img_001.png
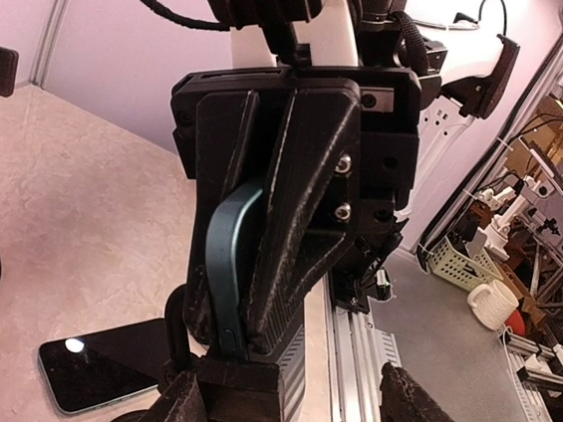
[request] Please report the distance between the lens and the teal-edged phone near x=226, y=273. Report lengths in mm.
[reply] 79
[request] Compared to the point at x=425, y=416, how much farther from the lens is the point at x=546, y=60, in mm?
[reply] 521
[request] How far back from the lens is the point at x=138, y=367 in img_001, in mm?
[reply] 286
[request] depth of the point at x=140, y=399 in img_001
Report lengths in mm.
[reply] 268
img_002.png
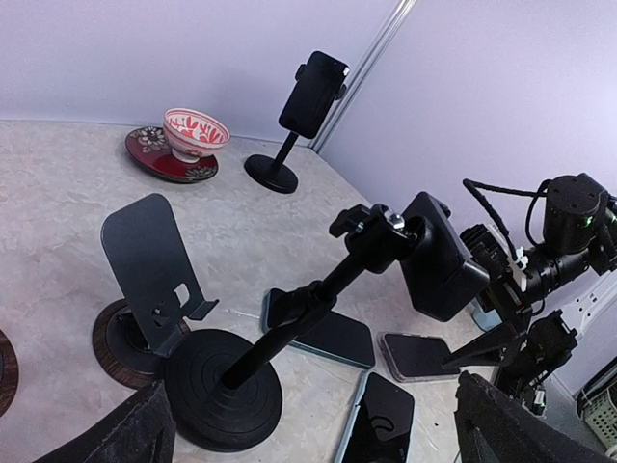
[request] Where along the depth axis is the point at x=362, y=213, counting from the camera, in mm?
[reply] 162
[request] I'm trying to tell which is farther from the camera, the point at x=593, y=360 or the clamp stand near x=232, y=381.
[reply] point at x=593, y=360
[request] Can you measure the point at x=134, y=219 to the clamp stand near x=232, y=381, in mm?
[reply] 143
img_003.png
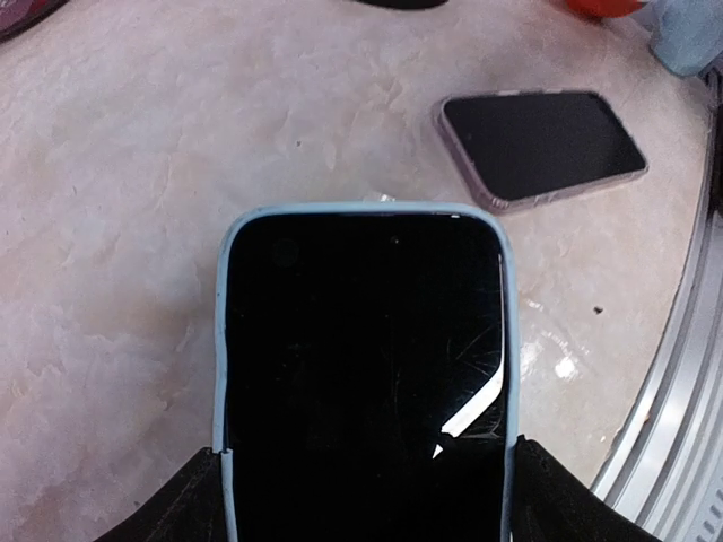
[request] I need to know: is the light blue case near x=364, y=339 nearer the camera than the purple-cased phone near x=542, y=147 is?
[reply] Yes
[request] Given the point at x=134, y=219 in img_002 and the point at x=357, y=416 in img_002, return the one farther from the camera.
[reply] point at x=357, y=416 in img_002
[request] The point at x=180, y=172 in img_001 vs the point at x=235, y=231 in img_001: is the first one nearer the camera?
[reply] No
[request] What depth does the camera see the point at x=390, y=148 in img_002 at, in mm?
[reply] 875
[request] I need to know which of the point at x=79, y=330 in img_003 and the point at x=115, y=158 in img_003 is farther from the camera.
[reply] point at x=115, y=158 in img_003
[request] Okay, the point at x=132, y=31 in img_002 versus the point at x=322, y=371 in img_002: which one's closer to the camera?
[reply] point at x=322, y=371 in img_002
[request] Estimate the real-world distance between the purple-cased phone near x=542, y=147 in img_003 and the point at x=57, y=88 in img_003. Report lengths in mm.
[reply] 340
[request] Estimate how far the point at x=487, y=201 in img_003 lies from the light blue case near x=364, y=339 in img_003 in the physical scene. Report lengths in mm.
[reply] 141
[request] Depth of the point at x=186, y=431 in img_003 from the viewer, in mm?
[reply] 148
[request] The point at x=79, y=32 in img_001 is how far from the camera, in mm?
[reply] 616
